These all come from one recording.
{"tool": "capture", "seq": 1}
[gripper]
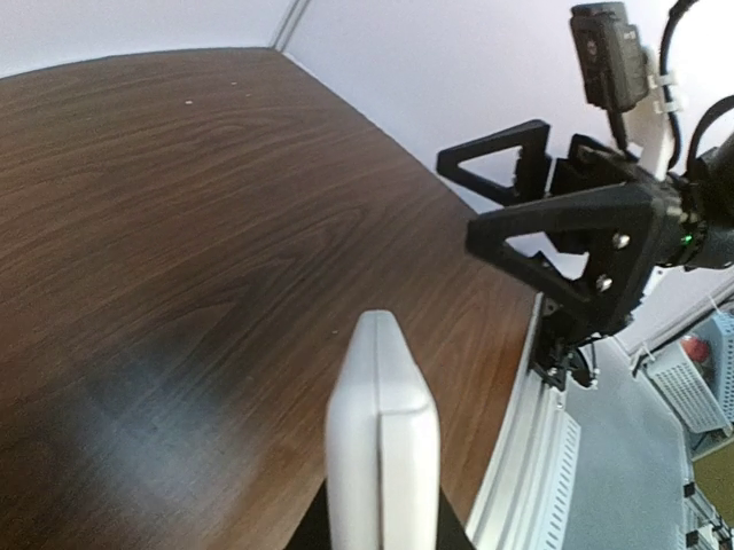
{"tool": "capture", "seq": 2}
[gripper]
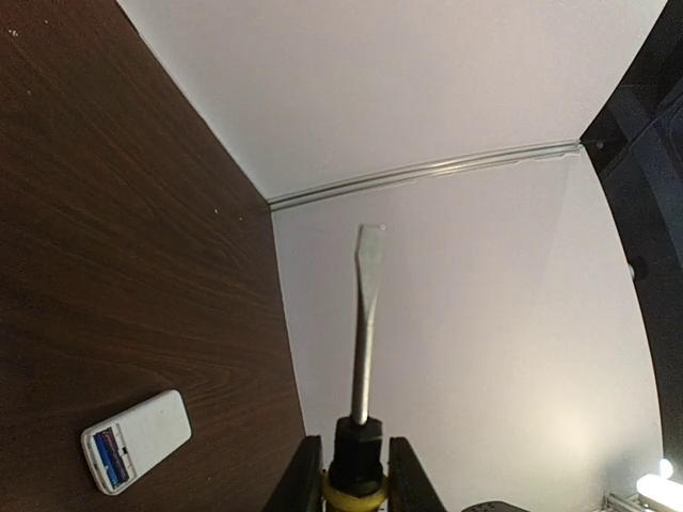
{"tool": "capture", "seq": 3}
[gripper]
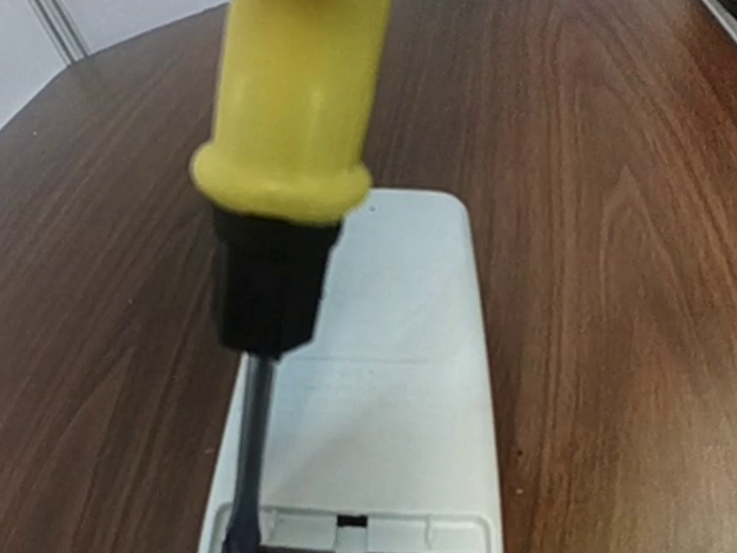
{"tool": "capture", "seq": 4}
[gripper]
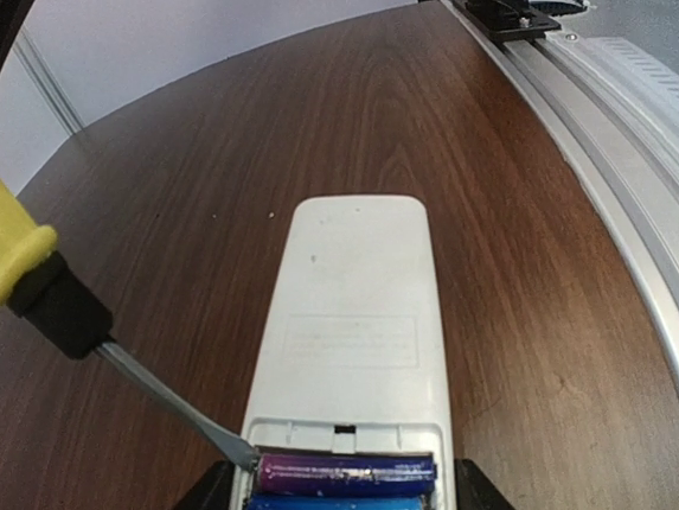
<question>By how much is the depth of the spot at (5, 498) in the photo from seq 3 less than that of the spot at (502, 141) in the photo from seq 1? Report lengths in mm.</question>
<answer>47 millimetres</answer>
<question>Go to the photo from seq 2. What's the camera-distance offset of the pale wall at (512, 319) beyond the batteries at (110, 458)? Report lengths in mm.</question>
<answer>628 millimetres</answer>
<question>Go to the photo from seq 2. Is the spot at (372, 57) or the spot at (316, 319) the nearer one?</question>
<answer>the spot at (372, 57)</answer>
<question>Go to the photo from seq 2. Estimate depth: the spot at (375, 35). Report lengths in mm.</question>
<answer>502 millimetres</answer>
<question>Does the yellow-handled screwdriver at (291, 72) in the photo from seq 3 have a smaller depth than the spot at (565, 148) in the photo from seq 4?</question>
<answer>yes</answer>
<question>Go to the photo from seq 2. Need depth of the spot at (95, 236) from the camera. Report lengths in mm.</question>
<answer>264 millimetres</answer>
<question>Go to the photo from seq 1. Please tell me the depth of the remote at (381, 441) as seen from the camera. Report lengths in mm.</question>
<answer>51 millimetres</answer>
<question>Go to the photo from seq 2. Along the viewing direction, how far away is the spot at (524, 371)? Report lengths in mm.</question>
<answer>791 millimetres</answer>
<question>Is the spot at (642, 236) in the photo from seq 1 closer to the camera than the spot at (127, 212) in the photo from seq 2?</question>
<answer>yes</answer>
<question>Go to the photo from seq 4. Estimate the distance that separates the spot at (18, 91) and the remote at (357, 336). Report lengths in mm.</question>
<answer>838 millimetres</answer>
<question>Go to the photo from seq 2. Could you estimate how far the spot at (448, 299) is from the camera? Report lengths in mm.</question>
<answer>859 millimetres</answer>
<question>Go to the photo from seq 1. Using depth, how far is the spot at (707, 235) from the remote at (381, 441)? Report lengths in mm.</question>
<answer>230 millimetres</answer>
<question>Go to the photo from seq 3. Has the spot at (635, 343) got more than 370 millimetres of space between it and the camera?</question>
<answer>no</answer>
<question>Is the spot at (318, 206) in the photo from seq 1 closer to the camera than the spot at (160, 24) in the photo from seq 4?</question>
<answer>yes</answer>
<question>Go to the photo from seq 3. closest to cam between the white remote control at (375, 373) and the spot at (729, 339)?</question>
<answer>the white remote control at (375, 373)</answer>
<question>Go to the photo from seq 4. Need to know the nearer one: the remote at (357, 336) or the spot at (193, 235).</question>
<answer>the remote at (357, 336)</answer>
